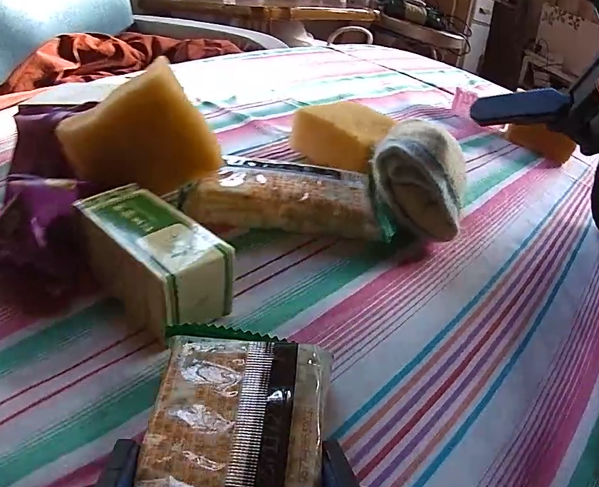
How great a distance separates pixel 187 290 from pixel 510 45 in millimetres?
2885

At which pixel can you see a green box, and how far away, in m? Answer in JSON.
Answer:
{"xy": [157, 253], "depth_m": 0.145}

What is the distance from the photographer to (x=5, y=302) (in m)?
0.155

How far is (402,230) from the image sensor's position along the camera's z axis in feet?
0.771

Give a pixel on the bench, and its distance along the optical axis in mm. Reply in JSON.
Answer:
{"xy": [540, 65], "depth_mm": 2253}

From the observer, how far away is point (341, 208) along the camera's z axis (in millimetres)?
214

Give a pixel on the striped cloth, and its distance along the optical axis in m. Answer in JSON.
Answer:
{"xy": [442, 339], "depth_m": 0.172}

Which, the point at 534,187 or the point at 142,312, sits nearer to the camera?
the point at 142,312

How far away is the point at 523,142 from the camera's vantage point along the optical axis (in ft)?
1.375

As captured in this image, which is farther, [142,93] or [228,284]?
[142,93]

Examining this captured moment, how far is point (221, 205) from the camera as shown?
21.1 cm

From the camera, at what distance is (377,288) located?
0.192m

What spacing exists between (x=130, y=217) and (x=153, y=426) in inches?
3.48

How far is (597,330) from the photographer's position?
197mm

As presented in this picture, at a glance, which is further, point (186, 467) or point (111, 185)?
point (111, 185)

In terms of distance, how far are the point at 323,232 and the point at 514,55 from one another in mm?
2797

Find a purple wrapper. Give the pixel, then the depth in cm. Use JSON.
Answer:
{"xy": [29, 239], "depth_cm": 15.7}

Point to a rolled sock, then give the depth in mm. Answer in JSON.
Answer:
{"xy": [421, 182], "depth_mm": 211}

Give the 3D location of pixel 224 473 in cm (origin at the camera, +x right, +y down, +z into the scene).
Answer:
(-1.7, 5.4, 9.2)

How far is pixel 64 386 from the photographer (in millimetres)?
127

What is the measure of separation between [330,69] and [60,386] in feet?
1.668

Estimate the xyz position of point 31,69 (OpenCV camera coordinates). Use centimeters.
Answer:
(-34.7, -26.3, 49.0)
